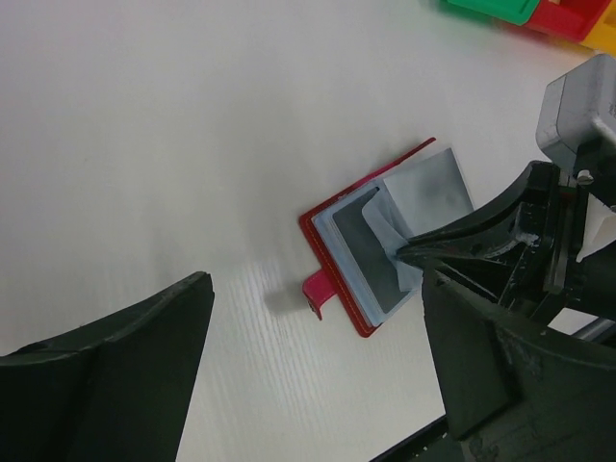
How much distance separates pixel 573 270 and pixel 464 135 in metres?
0.226

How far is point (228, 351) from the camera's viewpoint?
0.232 metres

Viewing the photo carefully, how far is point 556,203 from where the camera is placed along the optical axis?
7.18 inches

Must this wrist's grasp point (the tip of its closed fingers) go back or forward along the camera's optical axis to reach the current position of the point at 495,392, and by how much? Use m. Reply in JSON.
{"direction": "back", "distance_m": 0.062}

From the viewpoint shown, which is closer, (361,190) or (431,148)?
(361,190)

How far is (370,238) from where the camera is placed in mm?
283

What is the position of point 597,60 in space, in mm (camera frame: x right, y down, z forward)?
(111, -67, 145)

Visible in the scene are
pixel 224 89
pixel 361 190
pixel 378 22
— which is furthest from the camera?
pixel 378 22

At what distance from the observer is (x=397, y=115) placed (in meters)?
0.329

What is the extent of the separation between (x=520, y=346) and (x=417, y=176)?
0.240 m

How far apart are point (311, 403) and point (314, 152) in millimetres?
178

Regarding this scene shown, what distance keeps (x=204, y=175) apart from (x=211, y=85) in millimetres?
63

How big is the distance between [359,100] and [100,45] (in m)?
0.188

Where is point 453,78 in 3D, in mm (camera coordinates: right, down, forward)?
(141, -154, 374)

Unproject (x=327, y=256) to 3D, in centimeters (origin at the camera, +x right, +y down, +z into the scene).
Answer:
(1.1, 1.8, 26.9)

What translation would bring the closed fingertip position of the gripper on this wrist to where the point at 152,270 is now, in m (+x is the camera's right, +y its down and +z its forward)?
(-0.094, 0.004, 0.068)

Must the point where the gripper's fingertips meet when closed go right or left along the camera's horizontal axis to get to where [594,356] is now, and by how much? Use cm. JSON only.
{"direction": "right", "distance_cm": 4.9}

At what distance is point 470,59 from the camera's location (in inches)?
15.44

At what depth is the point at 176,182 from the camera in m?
0.231

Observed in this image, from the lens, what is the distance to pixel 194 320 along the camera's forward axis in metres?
0.129

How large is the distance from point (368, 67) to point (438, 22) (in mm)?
119

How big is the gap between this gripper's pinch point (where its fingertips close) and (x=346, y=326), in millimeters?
137

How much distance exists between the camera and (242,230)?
247 mm

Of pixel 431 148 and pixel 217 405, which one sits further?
pixel 431 148

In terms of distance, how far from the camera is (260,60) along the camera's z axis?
0.272 metres

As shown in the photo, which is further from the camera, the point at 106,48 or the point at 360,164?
the point at 360,164

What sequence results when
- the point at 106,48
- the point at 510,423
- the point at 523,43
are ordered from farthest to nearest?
the point at 523,43, the point at 106,48, the point at 510,423
